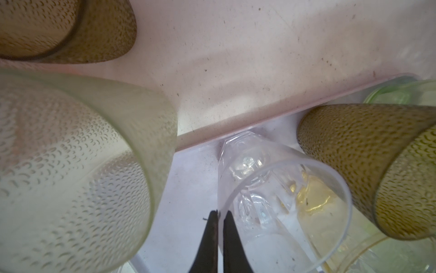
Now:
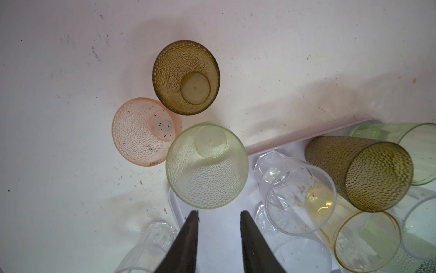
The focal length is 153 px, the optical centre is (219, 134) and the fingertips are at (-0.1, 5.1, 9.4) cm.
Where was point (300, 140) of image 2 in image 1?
[291, 112]
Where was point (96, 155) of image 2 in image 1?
out of view
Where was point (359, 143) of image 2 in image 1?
[409, 115]
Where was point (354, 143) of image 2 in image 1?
[396, 116]
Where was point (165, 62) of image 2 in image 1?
out of view
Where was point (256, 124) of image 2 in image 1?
[221, 89]
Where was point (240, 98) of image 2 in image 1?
[193, 43]
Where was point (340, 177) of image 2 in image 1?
[364, 183]
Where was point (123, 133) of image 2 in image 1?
out of view
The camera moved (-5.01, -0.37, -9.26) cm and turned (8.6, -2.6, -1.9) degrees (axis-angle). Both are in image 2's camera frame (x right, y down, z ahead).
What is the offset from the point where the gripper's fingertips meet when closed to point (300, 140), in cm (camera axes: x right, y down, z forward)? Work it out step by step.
In image 1: (291, 112)
Lens distortion: small
Without the rotation = (291, 112) rotated by (-8.6, 2.6, 1.9) degrees = (299, 137)
Disparity in y = 137 − 140 = -3 px, too small to triangulate
Estimated depth ≈ 24.9 cm
Right of the camera = (x − centre x) × depth / focal length = (300 − 219) × 24.9 / 153 = 13.2 cm
Down from the camera = (y − centre y) × depth / focal length = (140 − 134) × 24.9 / 153 = 1.0 cm
From the fingertips = (right, down, depth) − fingertips = (13.2, 1.0, 24.9) − (-0.1, 5.1, 9.4) = (13.3, -4.1, 15.5) cm
If I closed now, would that point be between the fingertips? no
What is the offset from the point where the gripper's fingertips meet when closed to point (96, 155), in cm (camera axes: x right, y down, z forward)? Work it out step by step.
In image 1: out of view, so can't triangulate
Estimated depth ≈ 25.3 cm
Right of the camera = (x − centre x) × depth / focal length = (96 − 219) × 25.3 / 153 = -20.3 cm
Down from the camera = (y − centre y) × depth / focal length = (155 − 134) × 25.3 / 153 = 3.5 cm
From the fingertips = (right, down, depth) − fingertips = (-20.3, 3.5, 25.3) − (-0.1, 5.1, 9.4) = (-20.2, -1.6, 15.9) cm
If I closed now, would that point be between the fingertips? no
